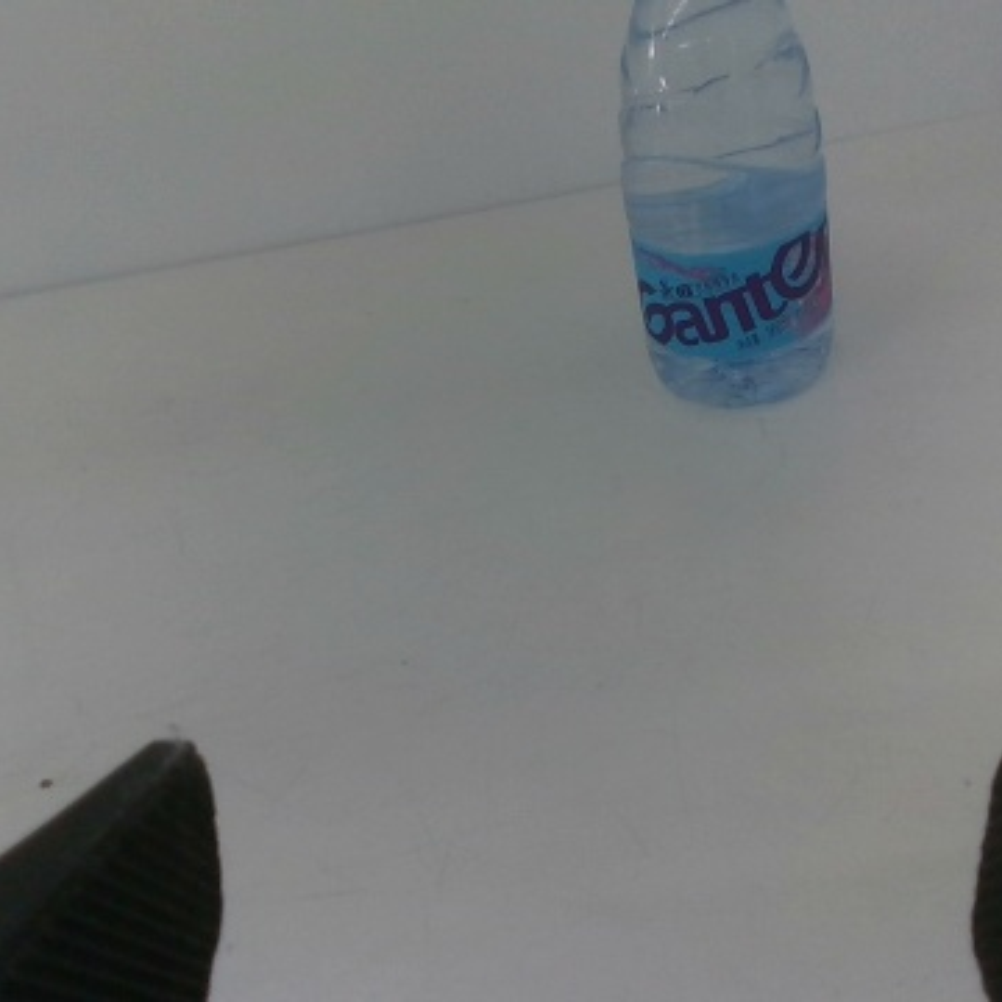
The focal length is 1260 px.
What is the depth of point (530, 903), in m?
0.289
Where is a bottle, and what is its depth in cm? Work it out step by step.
Location: (719, 126)
Edges: (626, 206), (826, 195)
Span in pixels = √((826 − 626)² + (206 − 195)²) = 200 px
Real span ≈ 6.2 cm
Depth = focal length × real span / span in pixels = 1260 × 6.2 / 200 = 39.1 cm
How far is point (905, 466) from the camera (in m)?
0.393
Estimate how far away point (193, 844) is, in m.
0.110
